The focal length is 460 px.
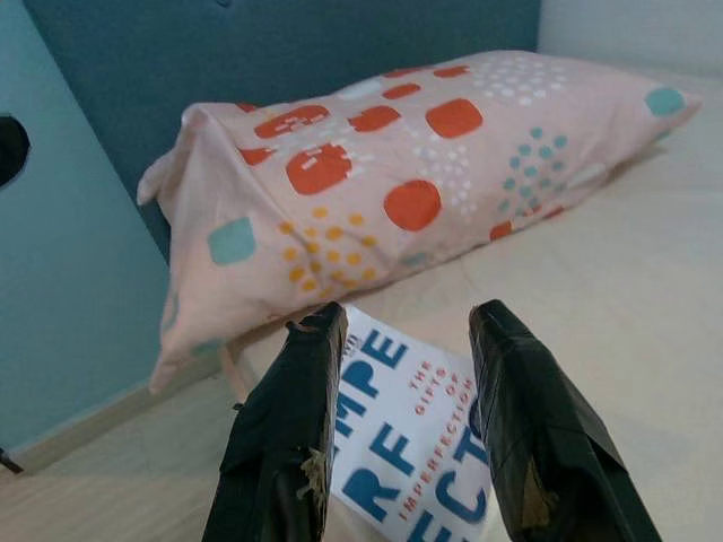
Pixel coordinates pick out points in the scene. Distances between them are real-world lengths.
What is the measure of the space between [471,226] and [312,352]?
451 millimetres

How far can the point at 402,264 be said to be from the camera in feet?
1.628

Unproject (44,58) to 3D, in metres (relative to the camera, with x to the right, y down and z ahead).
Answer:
(-0.428, -0.278, 0.618)

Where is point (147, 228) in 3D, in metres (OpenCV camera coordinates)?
(-0.370, -0.062, 0.792)

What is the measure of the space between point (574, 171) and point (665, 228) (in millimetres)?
115

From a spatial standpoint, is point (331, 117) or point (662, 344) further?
point (331, 117)

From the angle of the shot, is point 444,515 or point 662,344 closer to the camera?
point 444,515

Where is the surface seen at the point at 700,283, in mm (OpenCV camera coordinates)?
(322, 19, 432)

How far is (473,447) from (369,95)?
0.434 metres

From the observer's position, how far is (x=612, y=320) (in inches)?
16.64

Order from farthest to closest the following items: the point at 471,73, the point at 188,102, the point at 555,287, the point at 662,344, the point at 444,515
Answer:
the point at 188,102, the point at 471,73, the point at 555,287, the point at 662,344, the point at 444,515

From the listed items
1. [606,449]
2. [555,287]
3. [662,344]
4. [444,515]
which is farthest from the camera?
[555,287]

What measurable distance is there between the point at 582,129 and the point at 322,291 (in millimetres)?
341

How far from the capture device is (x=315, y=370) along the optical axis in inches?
2.95

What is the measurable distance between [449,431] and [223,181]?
1.110 ft

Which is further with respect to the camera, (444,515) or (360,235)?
(360,235)

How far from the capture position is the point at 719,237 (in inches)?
18.57

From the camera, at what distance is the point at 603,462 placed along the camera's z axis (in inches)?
2.57

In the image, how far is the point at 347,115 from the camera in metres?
0.544

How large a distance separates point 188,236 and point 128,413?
0.638 metres

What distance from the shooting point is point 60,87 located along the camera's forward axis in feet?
2.101

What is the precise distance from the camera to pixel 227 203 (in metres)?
0.479

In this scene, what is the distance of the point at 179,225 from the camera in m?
0.510
